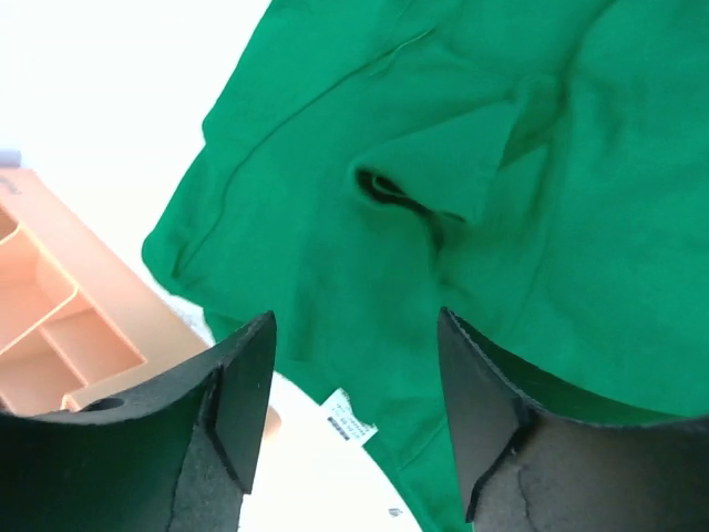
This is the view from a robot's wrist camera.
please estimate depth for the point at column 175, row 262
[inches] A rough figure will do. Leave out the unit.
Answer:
10
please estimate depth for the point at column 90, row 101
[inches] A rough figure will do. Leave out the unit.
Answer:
12
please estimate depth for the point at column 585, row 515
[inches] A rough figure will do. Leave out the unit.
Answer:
2
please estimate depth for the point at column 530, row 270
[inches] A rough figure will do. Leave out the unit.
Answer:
7
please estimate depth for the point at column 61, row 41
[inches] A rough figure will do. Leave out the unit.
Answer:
13
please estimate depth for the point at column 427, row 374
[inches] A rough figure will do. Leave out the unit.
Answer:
8
